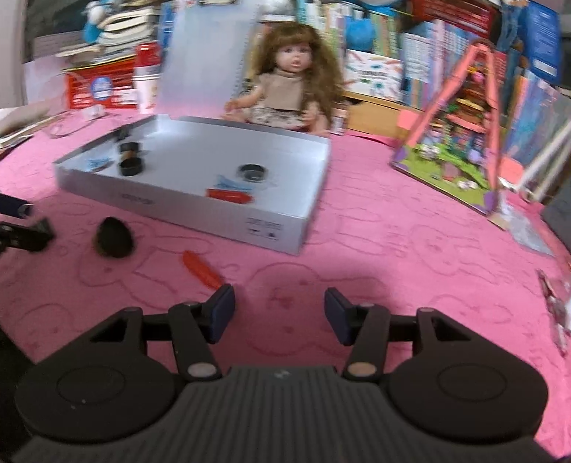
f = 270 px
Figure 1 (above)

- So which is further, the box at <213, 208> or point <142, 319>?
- the box at <213, 208>
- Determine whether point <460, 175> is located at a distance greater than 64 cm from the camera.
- no
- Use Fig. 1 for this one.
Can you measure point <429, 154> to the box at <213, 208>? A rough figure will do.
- about 34 cm
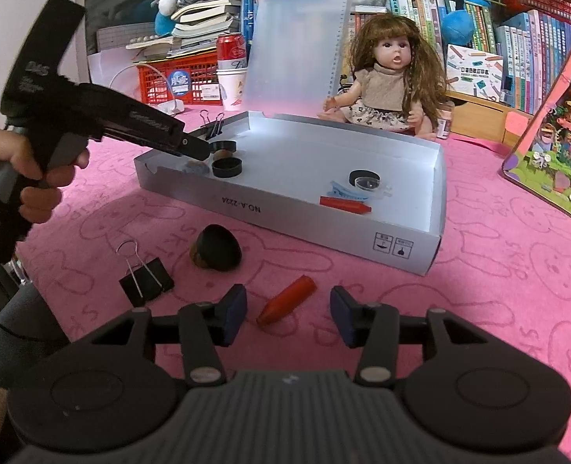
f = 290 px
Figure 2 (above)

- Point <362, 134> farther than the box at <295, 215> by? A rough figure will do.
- about 16 cm
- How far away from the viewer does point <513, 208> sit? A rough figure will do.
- about 27 cm
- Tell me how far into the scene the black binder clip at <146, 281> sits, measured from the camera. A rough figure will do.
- about 17 cm
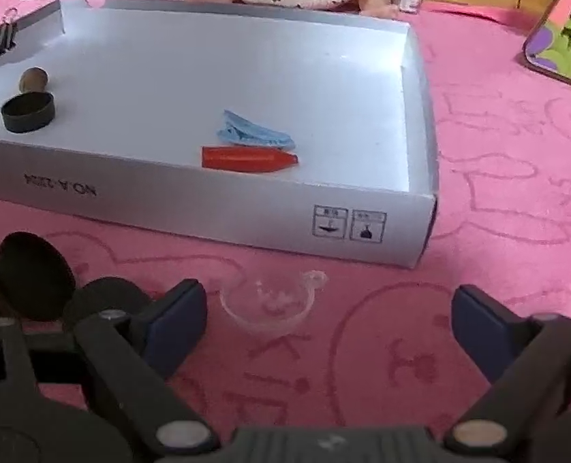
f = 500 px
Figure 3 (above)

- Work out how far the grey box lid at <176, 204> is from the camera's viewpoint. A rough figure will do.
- about 20 cm
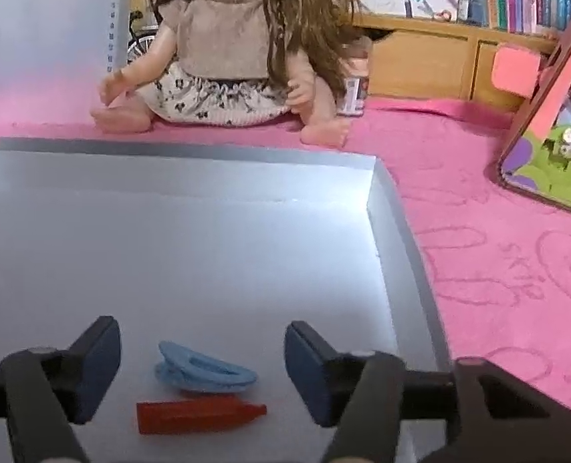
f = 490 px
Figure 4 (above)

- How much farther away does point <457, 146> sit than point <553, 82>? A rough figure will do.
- about 11 cm
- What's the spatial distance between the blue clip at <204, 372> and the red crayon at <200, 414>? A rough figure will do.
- about 2 cm
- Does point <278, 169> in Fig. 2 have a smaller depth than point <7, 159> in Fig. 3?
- no
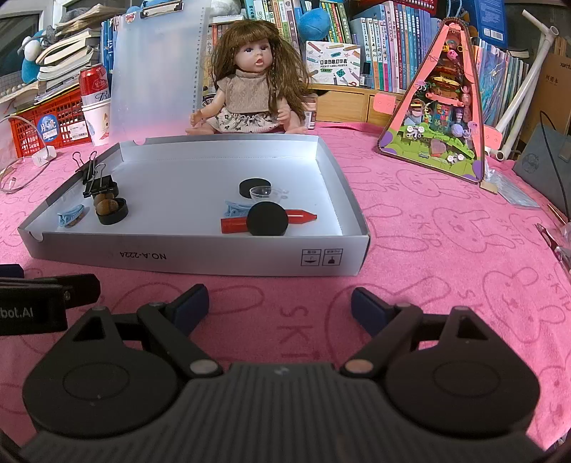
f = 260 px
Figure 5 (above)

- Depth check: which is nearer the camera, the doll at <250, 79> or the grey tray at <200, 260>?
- the grey tray
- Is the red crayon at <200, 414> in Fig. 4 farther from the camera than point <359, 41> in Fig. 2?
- no
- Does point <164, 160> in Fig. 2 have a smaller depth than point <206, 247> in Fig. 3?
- no
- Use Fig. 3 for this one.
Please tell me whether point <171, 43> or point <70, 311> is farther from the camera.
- point <171, 43>
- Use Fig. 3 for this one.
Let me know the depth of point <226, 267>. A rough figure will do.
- about 20 cm
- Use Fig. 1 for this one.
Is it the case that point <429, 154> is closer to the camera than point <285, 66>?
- yes
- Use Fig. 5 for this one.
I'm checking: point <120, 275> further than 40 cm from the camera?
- no
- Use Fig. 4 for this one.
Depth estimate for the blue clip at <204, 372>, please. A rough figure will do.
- about 18 cm
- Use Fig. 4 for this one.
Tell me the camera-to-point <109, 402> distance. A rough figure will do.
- about 17 cm
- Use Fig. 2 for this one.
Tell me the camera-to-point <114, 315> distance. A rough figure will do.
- about 16 cm
